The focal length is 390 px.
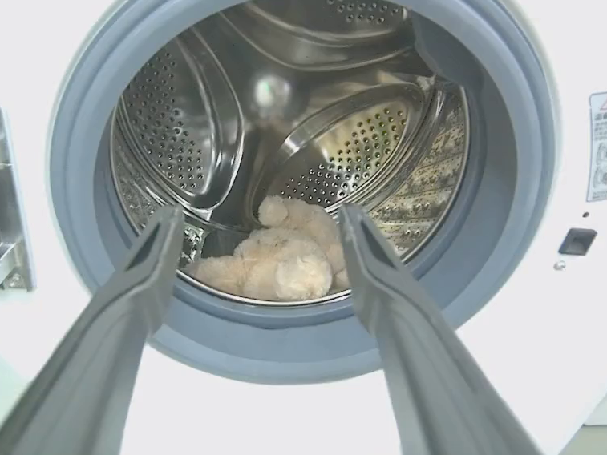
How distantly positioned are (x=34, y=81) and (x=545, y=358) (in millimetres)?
431

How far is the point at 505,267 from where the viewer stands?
0.312 meters

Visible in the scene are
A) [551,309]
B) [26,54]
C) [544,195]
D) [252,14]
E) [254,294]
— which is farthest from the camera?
[252,14]

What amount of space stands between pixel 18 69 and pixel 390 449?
43.7 cm

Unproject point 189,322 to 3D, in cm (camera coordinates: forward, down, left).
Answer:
(34.8, 8.4, 10.1)

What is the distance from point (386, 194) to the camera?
0.693 metres

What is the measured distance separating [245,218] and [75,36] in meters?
0.512

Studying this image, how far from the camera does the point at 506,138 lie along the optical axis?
26.9cm

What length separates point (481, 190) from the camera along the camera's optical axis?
323 millimetres

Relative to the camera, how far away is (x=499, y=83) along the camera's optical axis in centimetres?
23.6

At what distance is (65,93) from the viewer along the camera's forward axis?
213mm

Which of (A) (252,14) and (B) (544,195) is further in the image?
(A) (252,14)

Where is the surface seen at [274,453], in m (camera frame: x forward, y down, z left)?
(0.392, 0.216, 0.029)

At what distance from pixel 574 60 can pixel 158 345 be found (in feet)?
1.152

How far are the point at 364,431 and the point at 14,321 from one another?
1.055 ft

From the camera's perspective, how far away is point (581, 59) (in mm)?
237

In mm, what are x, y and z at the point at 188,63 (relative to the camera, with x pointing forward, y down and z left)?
(561, -246, 172)

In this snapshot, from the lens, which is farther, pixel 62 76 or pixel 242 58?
pixel 242 58

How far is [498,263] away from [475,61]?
0.489ft

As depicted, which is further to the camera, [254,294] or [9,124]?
[254,294]

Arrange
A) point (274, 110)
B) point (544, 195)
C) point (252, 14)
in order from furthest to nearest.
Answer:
1. point (274, 110)
2. point (252, 14)
3. point (544, 195)

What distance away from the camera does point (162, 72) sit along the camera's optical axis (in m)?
0.565

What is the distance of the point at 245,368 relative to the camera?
1.130ft
